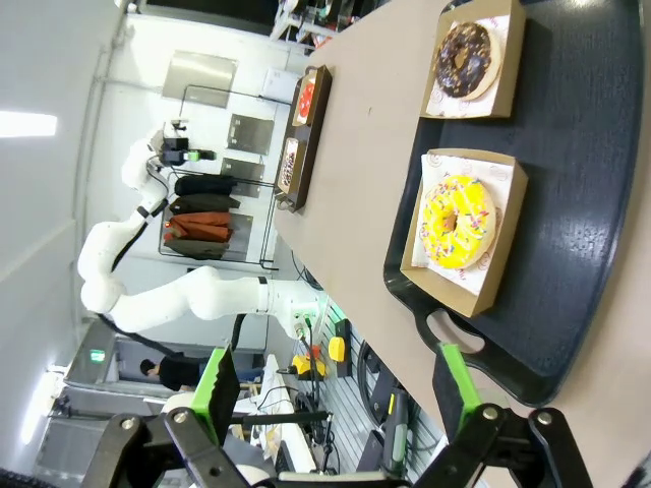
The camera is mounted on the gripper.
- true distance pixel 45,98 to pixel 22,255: 1.29 m
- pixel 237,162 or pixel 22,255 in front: pixel 22,255
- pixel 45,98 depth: 2.15 m
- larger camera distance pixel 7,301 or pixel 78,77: pixel 78,77
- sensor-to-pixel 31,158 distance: 2.18 m
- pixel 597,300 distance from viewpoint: 0.20 m
